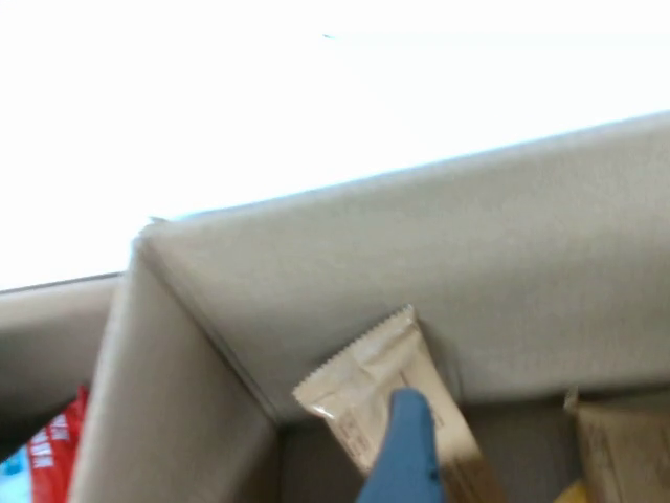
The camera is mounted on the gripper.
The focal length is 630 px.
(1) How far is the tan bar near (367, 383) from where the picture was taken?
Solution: Maybe 302 mm.
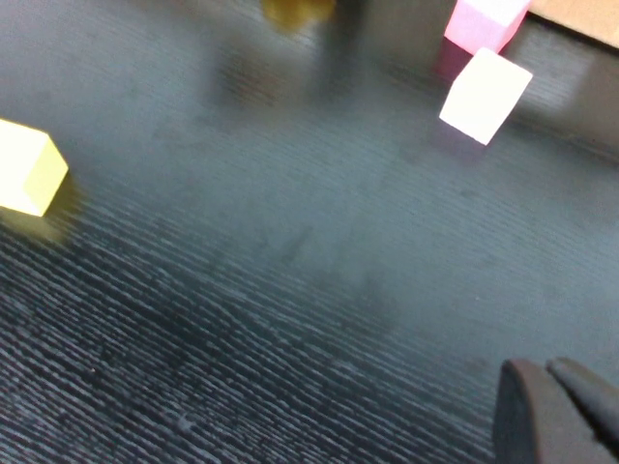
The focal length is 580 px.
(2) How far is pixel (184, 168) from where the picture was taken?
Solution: Maybe 359 mm.
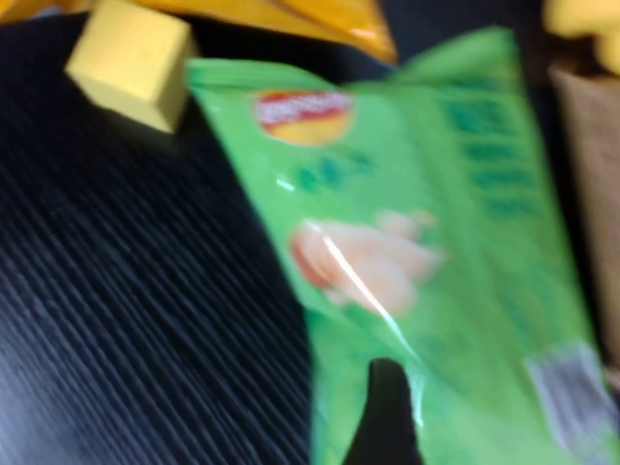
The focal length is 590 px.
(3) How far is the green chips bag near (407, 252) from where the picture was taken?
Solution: Maybe 217 mm.
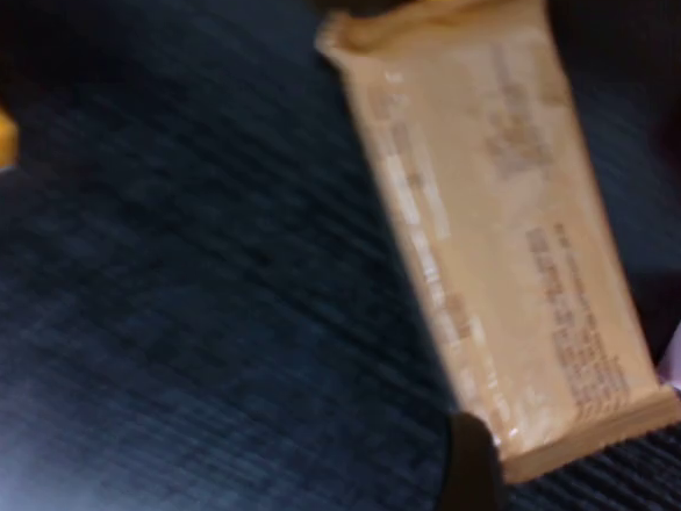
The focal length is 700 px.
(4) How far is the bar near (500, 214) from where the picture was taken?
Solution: Maybe 197 mm.
